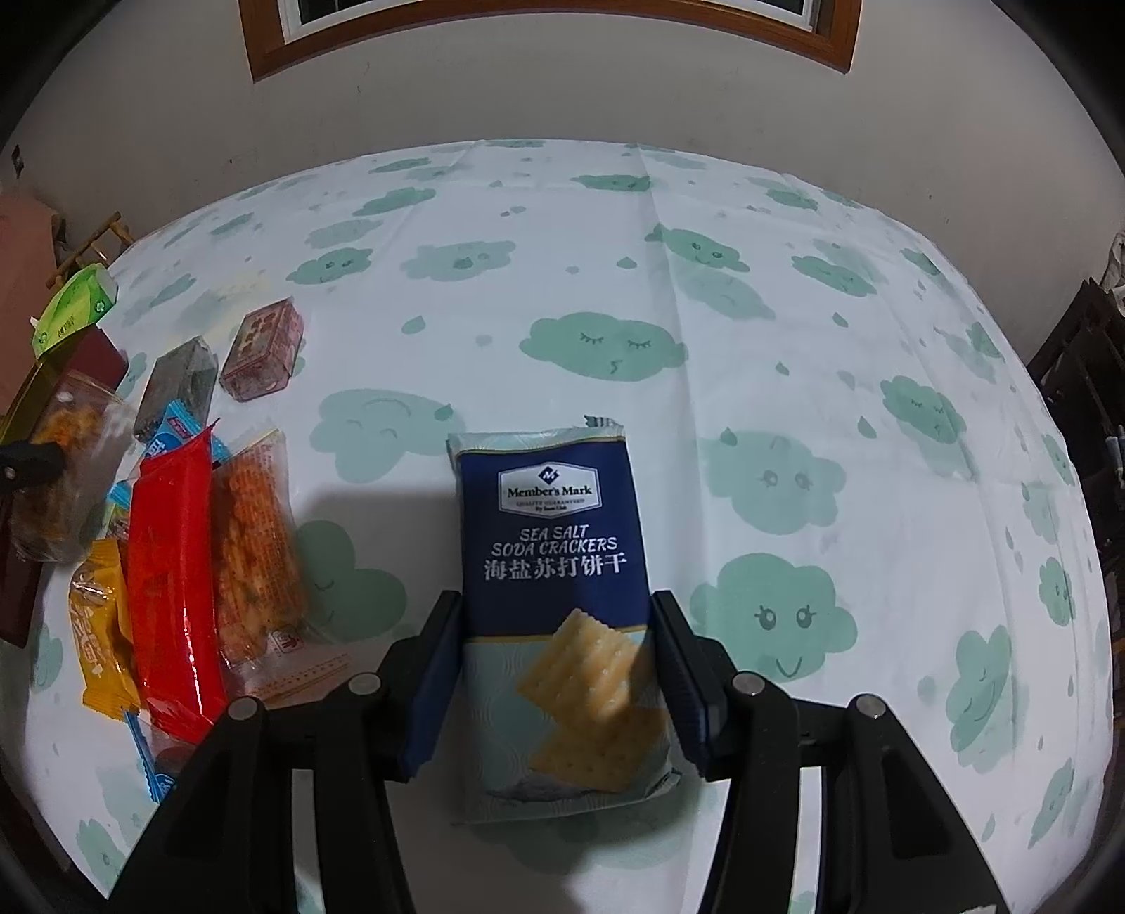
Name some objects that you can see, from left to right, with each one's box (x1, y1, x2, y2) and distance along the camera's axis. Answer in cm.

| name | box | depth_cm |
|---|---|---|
| orange snack in clear wrapper | [212, 431, 307, 667] | 11.0 |
| red small box | [219, 299, 303, 401] | 15.4 |

